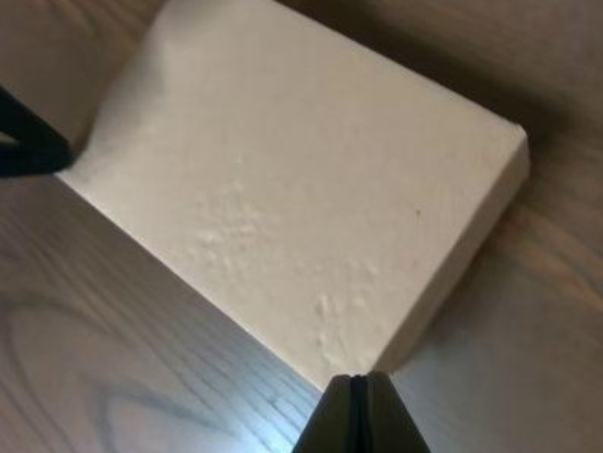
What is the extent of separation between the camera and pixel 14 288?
0.40 metres

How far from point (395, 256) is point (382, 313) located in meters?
0.02

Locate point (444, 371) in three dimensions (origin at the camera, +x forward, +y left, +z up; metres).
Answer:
(0.279, -0.084, -0.085)

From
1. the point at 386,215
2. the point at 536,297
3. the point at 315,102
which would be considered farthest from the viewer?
the point at 536,297

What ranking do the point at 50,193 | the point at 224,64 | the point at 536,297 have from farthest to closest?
1. the point at 50,193
2. the point at 536,297
3. the point at 224,64

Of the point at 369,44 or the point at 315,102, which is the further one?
the point at 369,44

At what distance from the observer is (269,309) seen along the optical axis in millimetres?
211

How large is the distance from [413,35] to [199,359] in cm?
25.9

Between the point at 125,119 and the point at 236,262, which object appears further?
the point at 125,119

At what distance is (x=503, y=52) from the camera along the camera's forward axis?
30.2cm

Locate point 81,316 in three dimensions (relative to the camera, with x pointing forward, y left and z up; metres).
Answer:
(0.373, 0.156, -0.065)

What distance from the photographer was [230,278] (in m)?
0.22

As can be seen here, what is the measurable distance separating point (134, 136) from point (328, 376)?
150 mm

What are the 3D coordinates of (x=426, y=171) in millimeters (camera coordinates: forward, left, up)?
(200, -52, 23)

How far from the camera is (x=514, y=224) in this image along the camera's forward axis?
0.28 meters

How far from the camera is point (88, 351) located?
365mm

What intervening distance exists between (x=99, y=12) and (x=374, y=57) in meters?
0.30

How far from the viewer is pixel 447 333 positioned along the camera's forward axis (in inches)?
11.12

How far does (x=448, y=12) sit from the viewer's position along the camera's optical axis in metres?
0.32

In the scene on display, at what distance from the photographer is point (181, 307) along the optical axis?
0.35 meters

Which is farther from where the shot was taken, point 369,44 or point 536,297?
point 369,44

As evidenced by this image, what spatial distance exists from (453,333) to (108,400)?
0.24 meters
